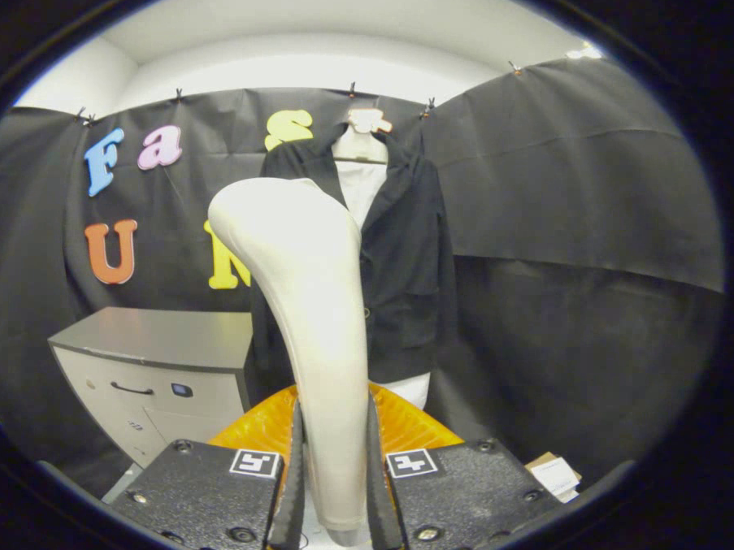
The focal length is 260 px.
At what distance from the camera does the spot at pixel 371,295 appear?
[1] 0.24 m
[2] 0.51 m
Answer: [2]
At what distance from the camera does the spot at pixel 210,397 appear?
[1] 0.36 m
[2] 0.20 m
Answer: [1]
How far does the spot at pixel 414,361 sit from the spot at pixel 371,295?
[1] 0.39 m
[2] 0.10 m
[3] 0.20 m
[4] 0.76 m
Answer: [3]
